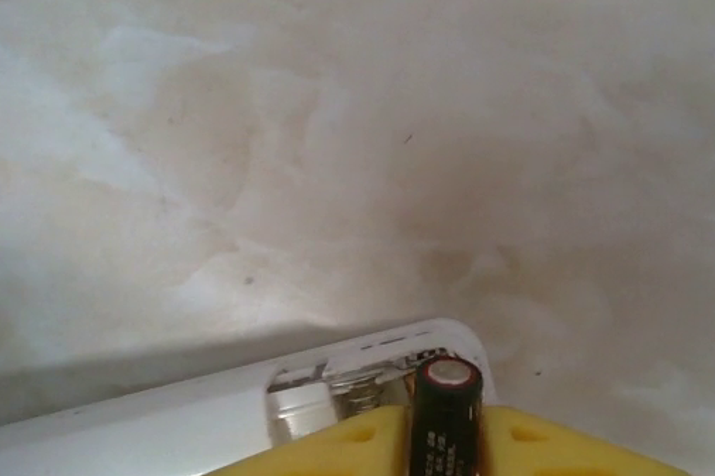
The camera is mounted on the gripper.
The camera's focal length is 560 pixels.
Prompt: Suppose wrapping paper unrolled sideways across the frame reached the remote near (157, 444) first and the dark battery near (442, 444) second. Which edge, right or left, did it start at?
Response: left

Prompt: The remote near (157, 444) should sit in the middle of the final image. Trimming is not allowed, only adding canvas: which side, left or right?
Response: left

